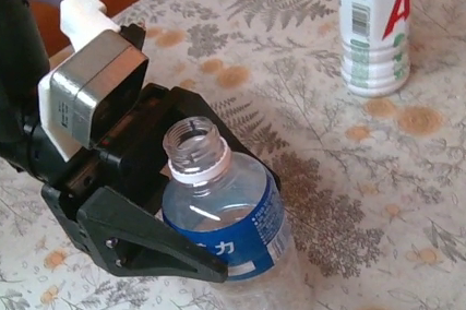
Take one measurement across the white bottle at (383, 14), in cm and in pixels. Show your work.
Physical size ≈ 5.8 cm
Edge pixels: (339, 14), (409, 14)
Size in the image = 409 - 339 = 70 px
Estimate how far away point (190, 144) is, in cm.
20.6
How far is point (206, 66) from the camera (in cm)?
52.5
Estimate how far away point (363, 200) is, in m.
0.351
